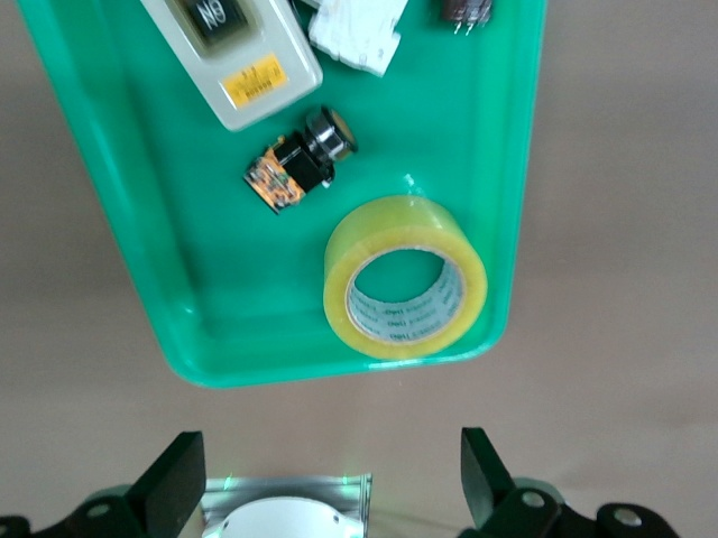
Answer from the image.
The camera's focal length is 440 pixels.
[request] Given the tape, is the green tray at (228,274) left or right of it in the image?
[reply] left
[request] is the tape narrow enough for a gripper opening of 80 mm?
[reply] No
